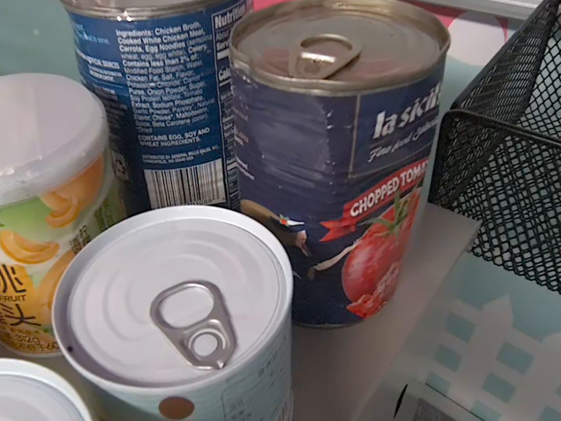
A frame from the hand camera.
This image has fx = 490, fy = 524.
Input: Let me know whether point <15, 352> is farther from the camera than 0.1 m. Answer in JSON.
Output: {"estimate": true}
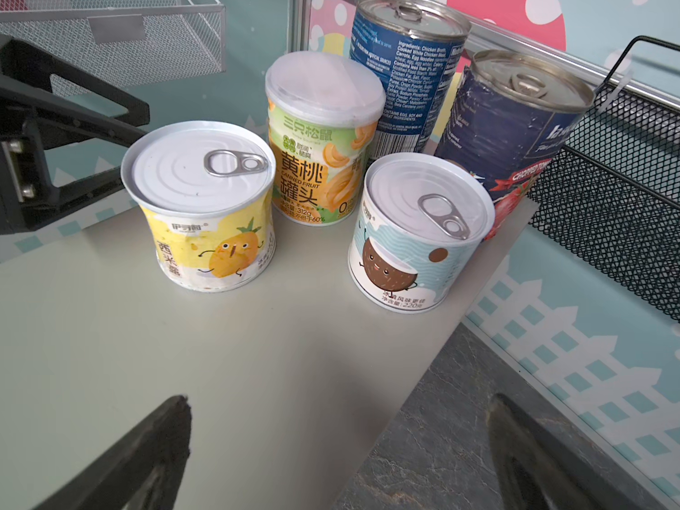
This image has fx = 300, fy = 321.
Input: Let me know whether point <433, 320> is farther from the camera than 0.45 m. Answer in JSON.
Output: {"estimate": false}
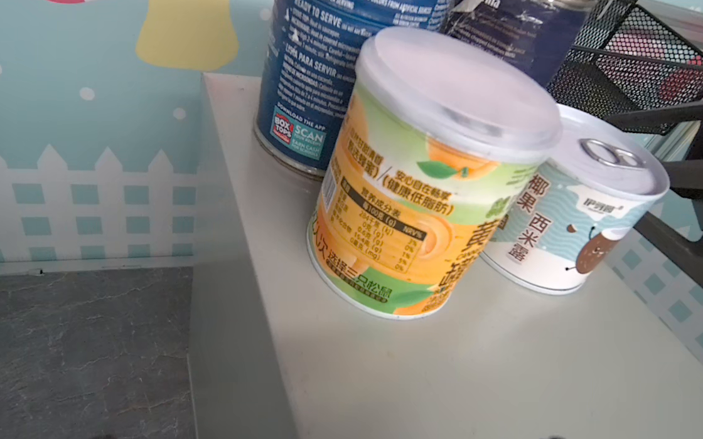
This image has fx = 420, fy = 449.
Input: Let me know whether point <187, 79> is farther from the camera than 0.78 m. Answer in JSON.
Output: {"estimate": false}
